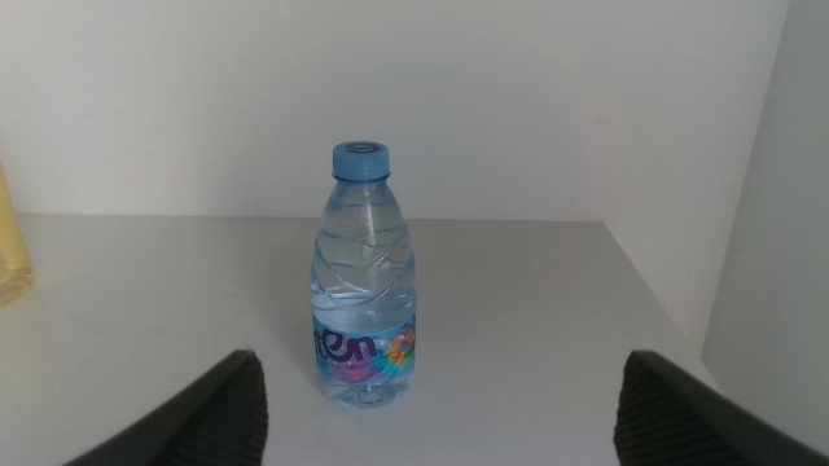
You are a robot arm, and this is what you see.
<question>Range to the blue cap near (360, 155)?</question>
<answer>Around 0.320 m.</answer>
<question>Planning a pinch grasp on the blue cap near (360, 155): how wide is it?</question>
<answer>The blue cap near (360, 155): about 0.030 m.</answer>
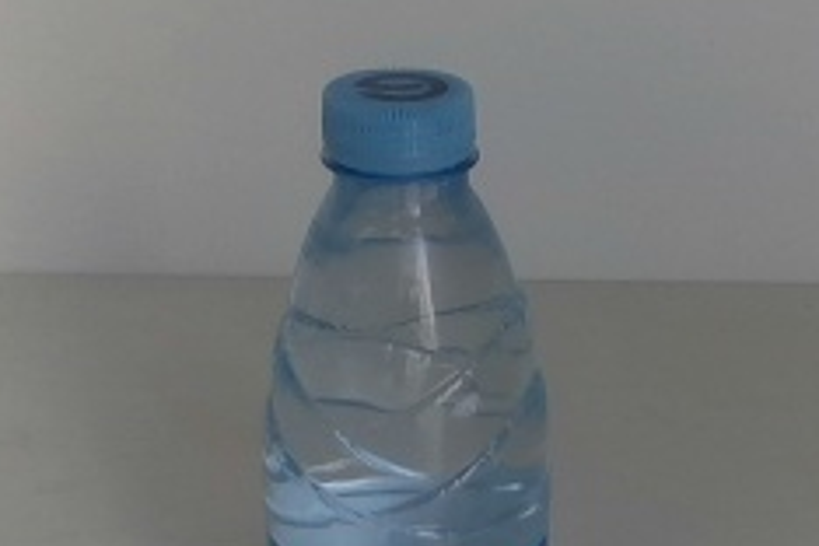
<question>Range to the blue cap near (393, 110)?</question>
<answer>Around 0.320 m.</answer>
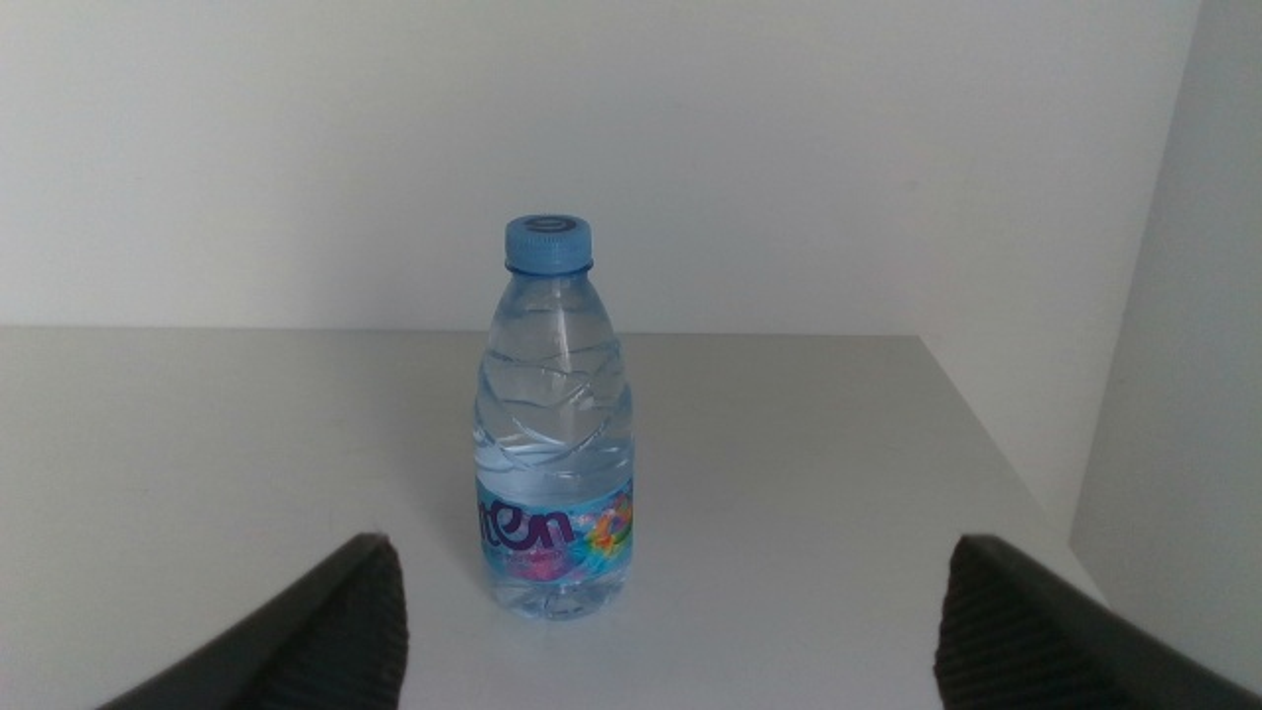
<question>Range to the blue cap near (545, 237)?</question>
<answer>Around 0.320 m.</answer>
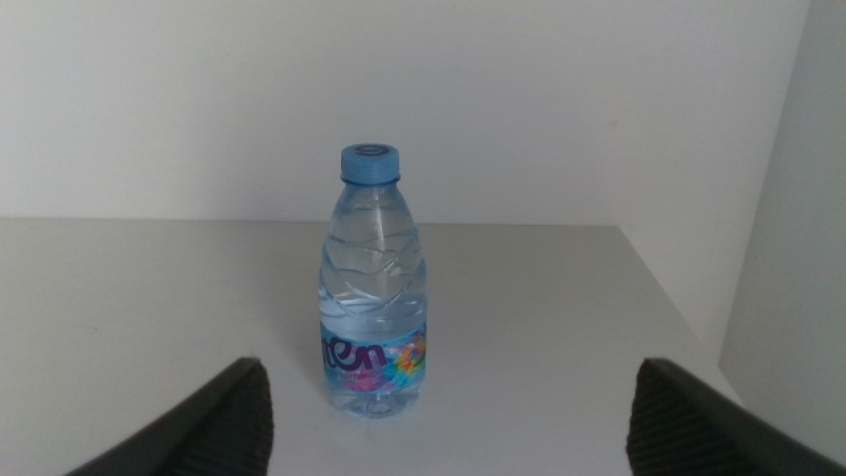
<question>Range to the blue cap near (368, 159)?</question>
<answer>Around 0.319 m.</answer>
